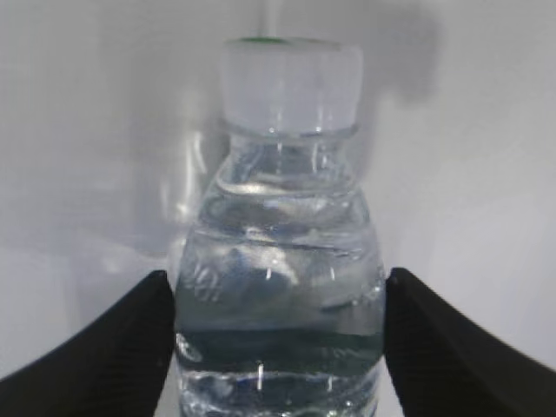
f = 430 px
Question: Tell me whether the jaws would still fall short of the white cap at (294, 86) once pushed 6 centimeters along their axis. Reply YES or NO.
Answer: NO

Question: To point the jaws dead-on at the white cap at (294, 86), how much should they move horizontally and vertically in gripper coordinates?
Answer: right: 0.6 centimeters, then up: 5.0 centimeters

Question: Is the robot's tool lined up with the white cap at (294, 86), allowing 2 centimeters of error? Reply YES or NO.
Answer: NO

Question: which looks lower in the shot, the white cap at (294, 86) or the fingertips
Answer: the fingertips

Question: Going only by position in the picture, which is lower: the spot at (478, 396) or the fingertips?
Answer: the spot at (478, 396)

